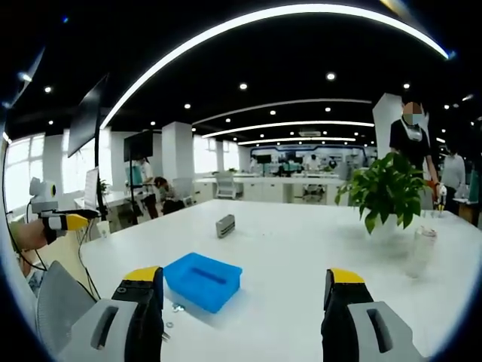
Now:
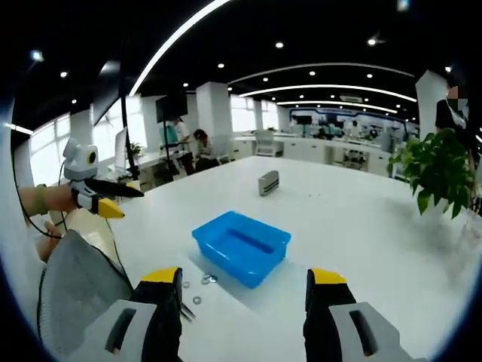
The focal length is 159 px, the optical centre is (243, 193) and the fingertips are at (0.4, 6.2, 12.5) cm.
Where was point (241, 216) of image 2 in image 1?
[200, 256]
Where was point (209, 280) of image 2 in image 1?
[178, 309]
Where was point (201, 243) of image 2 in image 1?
[168, 279]
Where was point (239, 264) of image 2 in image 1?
[201, 294]
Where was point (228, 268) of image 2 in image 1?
[193, 298]
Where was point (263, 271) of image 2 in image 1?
[222, 299]
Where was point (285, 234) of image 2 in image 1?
[238, 269]
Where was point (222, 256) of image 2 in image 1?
[187, 289]
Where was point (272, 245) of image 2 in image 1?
[227, 278]
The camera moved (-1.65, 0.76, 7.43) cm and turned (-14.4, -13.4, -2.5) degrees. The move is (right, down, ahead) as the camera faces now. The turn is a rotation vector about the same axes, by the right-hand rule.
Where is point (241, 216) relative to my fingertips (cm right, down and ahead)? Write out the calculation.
Same point in image 1: (200, 256)
Lens distortion: small
Without the rotation = (200, 256) rotated by (14.4, 13.4, 2.5) degrees = (238, 211)
Shift in y = 211 − 216 = -5 px, too small to triangulate
Depth by eye ≈ 35.9 cm
Right of the camera = (x − centre x) × depth ÷ focal length = (241 − 243) × 35.9 ÷ 159 = -0.5 cm
Down from the camera = (y − centre y) × depth ÷ focal length = (216 − 193) × 35.9 ÷ 159 = 5.2 cm
Offset = (right, down, depth) − fingertips = (-0.5, 5.2, 35.9) − (0.4, 6.2, 12.5) = (-0.9, -1.0, 23.4) cm
Would the fingertips close on that exact spot? no
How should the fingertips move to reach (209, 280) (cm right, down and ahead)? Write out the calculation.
Same point in image 1: (178, 309)
Lens distortion: too large to triangulate
Depth by eye ≈ 25.2 cm
Right of the camera ≈ -6.0 cm
Down from the camera ≈ 15.7 cm
Offset = (right, down, depth) − fingertips = (-6.0, 15.7, 25.2) − (0.4, 6.2, 12.5) = (-6.4, 9.5, 12.7) cm
Would the fingertips close on that exact spot? no
